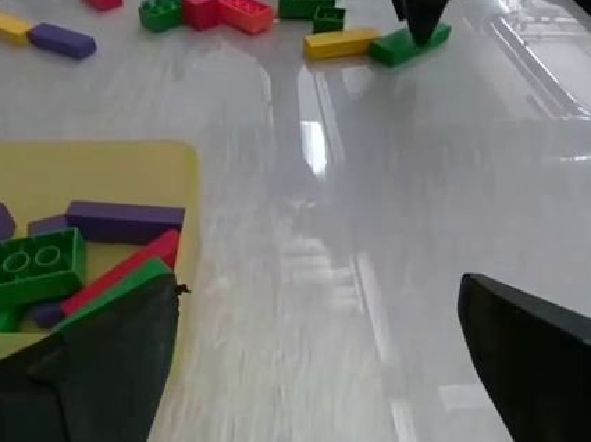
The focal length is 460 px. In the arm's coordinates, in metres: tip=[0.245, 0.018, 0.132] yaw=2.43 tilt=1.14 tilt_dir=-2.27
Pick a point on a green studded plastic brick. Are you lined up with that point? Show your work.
Green studded plastic brick: at (13, 273)
Where the gripper would land if it went straight down: below the image
Error right in the image ≈ -0.150 m
Error up in the image ≈ 0.088 m
Image right, in the arm's axes = (cos(yaw), sin(yaw)) = (cos(2.43), sin(2.43)) = (-0.757, 0.653)
Image up, in the arm's axes = (-sin(yaw), cos(yaw)) = (-0.653, -0.757)
Move = error right × image right + error up × image up = -0.150 × (-0.757, 0.653) + 0.088 × (-0.653, -0.757) = (0.056, -0.165) m
New position = tip + move = (0.245, 0.018) + (0.056, -0.165) = (0.301, -0.147) m
Length of the move = √(0.056² + (-0.165)²) = 0.174 m
Lined up (within 0.02 m)? 0.174 ≥ 0.02, so no
